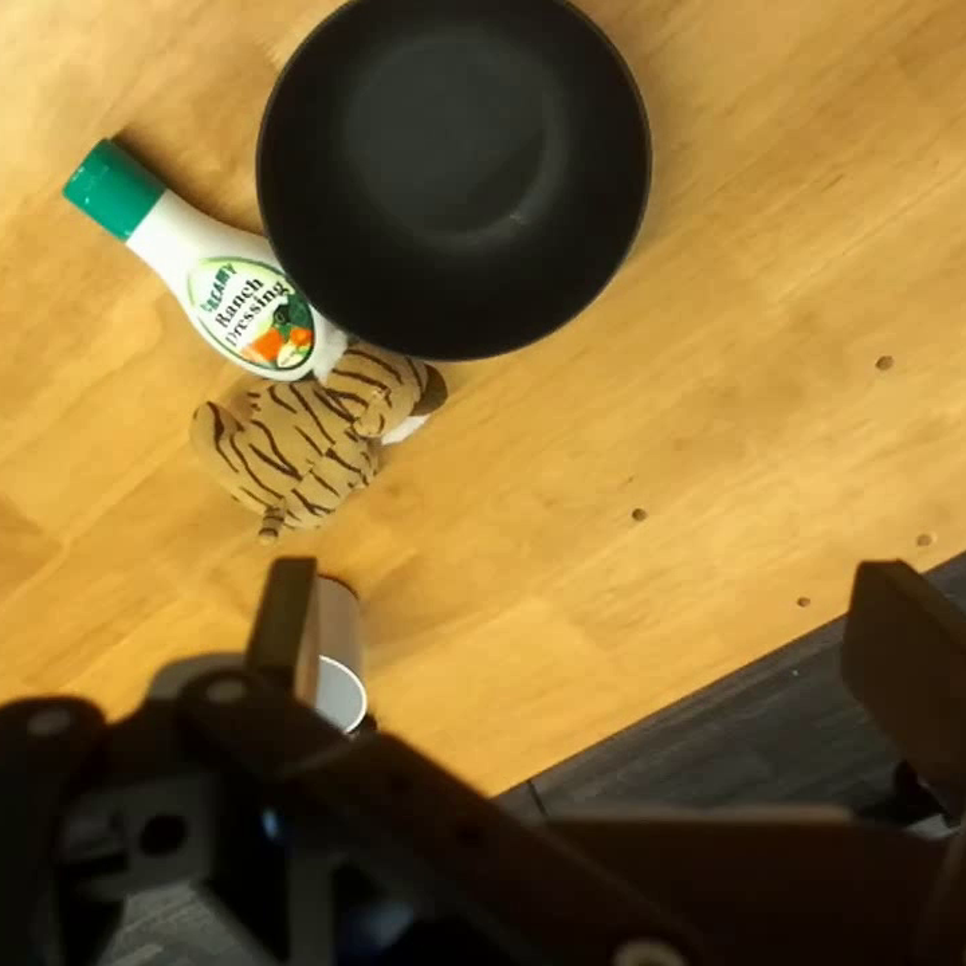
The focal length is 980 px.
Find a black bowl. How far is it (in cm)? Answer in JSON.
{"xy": [452, 154], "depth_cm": 48.2}
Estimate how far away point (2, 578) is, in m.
0.670
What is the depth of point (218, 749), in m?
0.105
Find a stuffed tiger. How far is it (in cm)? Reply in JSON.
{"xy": [293, 451], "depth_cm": 50.1}
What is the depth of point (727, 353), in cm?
53.8
